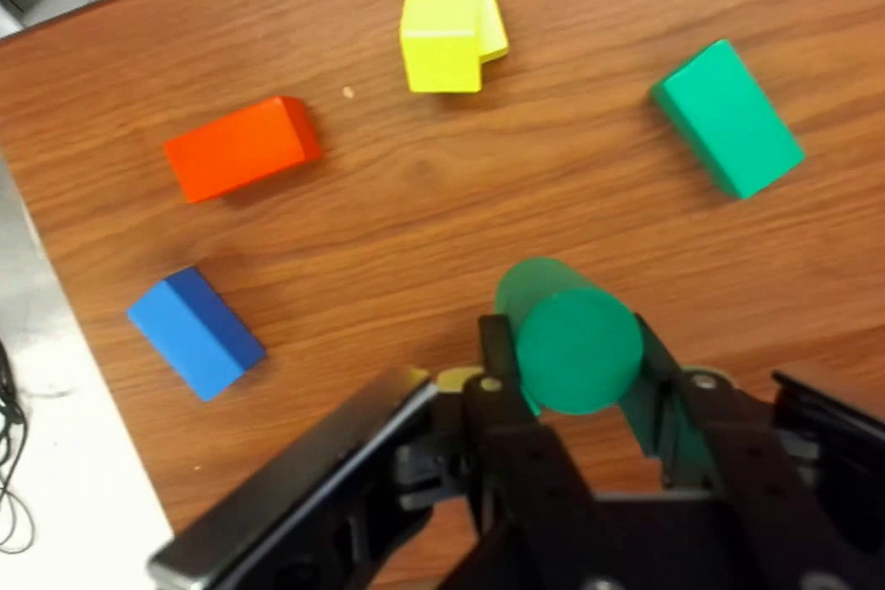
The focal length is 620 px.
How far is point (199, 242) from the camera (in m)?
0.31
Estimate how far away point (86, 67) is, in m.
0.30
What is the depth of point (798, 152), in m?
0.25
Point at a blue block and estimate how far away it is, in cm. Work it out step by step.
Location: (194, 331)
Opposite edges: (155, 284), (236, 379)
Size in pixels = √((236 - 155)² + (379 - 284)²) = 125 px
Actual size ≈ 5.8 cm
Distance = focal length × actual size / size in pixels = 620 × 5.8 / 125 = 28.8 cm
